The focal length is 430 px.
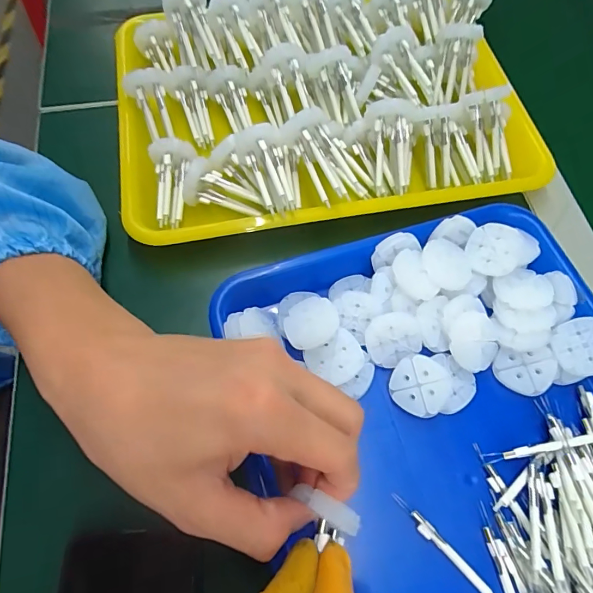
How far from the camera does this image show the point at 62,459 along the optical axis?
252 mm

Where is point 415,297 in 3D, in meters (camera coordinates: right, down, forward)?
(0.077, 0.001, 0.279)

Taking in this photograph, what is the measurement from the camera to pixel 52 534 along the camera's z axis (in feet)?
0.798

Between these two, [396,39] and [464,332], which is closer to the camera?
[464,332]

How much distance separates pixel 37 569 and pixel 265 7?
41.9cm

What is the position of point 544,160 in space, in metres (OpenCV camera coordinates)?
(0.187, -0.103, 0.324)

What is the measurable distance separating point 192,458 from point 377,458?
0.133m

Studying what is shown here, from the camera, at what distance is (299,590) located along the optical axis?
0.171m

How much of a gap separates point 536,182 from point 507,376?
15.1 centimetres

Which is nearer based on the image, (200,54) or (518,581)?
(518,581)

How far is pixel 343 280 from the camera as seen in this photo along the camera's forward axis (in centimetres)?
30.0

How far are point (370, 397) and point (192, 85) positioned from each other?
0.286 metres

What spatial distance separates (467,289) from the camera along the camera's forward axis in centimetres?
28.1

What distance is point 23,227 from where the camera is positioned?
0.845ft

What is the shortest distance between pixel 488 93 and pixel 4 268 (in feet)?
1.092

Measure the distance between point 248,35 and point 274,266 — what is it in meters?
0.225

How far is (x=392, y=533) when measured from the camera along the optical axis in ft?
0.797

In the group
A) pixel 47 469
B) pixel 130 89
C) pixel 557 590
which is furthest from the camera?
pixel 130 89

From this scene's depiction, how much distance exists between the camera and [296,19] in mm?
384

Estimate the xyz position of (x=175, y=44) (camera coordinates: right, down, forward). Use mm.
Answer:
(-109, -226, 385)

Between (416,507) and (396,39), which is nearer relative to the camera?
(416,507)

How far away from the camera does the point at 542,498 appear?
0.244 meters

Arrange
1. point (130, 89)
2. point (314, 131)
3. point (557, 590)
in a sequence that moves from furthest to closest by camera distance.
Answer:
point (130, 89) > point (314, 131) > point (557, 590)
